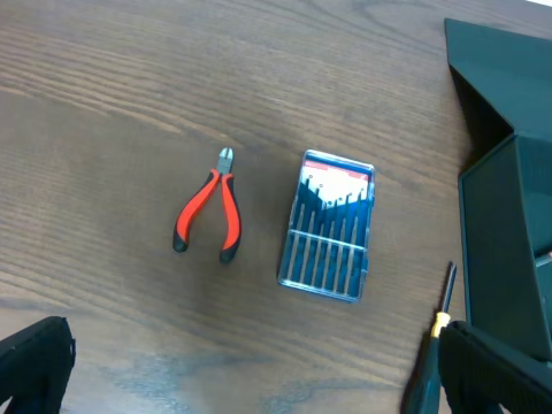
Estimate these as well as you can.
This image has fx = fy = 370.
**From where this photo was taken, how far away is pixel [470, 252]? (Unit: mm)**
around 351mm

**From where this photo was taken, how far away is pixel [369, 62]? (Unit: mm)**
around 439mm

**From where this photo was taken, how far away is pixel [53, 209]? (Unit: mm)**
around 312mm

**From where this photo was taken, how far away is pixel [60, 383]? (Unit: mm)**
around 88mm

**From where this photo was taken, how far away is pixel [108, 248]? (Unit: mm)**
around 306mm

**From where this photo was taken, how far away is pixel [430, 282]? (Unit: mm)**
around 338mm

